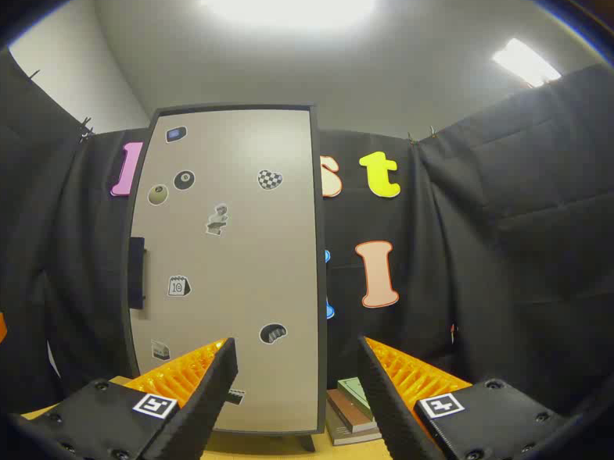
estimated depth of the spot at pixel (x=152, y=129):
460 mm.
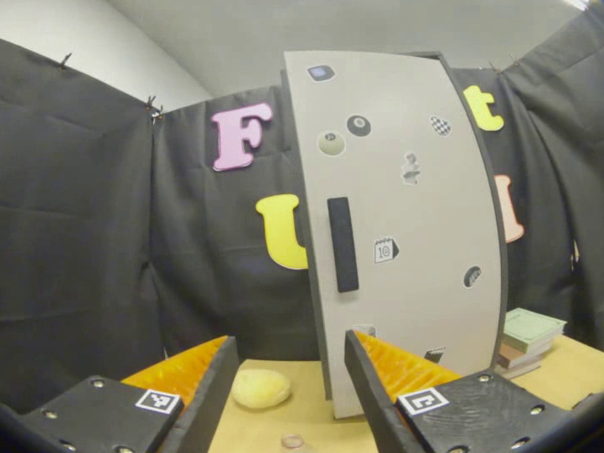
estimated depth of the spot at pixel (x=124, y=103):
1005 mm.
